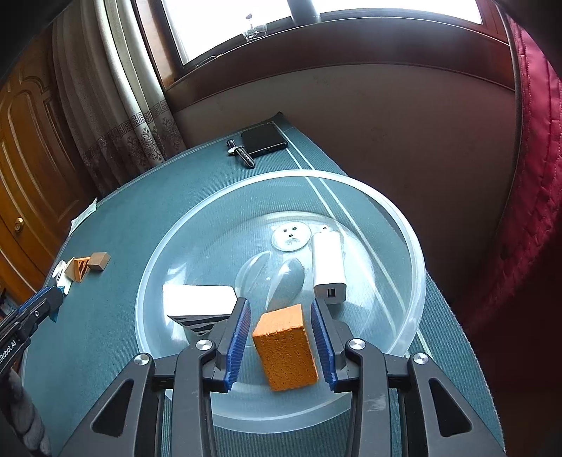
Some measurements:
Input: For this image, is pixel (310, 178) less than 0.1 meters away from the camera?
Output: no
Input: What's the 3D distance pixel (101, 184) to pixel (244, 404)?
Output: ~1.181 meters
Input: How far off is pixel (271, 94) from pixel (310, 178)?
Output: ~0.413 meters
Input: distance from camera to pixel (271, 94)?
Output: Close to 0.456 meters.
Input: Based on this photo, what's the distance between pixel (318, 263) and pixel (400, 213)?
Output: Estimated: 0.075 meters.
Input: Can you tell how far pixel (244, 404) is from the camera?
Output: Around 0.111 meters.
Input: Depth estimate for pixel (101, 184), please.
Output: Roughly 0.769 meters from the viewpoint.
